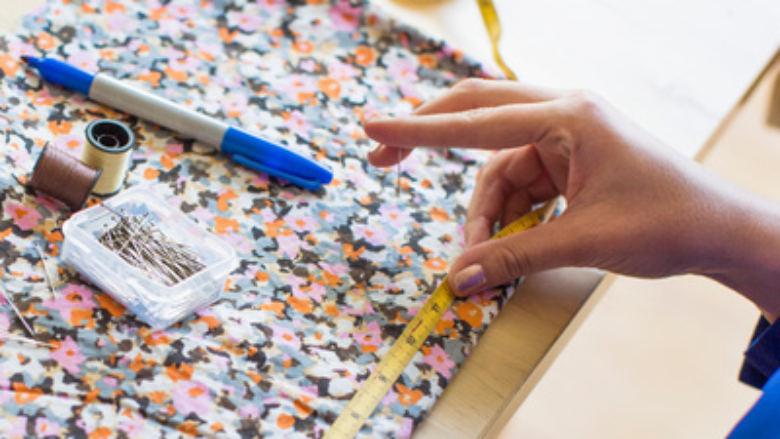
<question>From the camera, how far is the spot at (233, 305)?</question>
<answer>58.5 centimetres.</answer>
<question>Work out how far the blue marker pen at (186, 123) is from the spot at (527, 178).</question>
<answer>15.1 centimetres.</answer>
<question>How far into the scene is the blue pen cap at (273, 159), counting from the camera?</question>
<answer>62.5 centimetres.</answer>
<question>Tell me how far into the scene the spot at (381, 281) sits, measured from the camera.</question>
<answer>60.6 centimetres.</answer>
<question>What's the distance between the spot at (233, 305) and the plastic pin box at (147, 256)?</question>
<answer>4.0 centimetres.</answer>
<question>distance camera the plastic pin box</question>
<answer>58.6 centimetres.</answer>
